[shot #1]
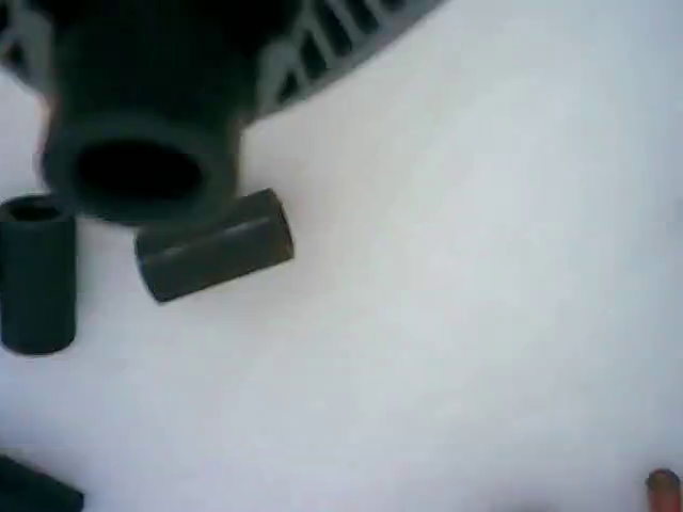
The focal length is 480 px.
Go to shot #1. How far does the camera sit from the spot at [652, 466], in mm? about 225 mm
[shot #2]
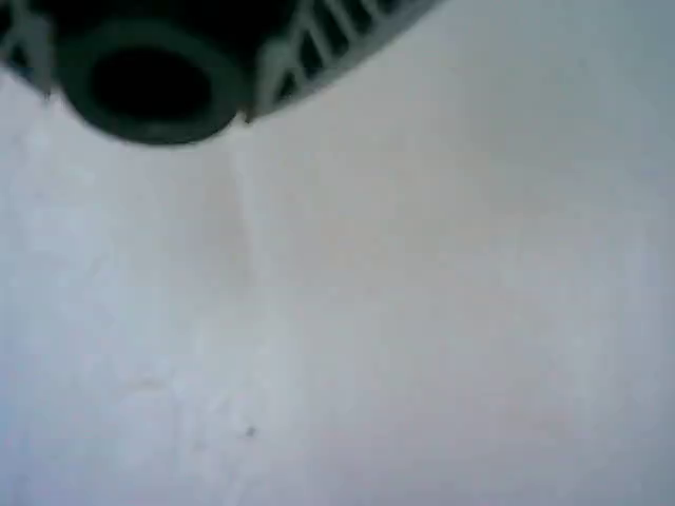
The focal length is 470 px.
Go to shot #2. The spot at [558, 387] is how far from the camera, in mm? about 195 mm
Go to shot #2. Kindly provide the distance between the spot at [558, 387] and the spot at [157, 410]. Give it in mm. about 181 mm
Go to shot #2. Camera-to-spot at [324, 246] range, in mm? about 217 mm
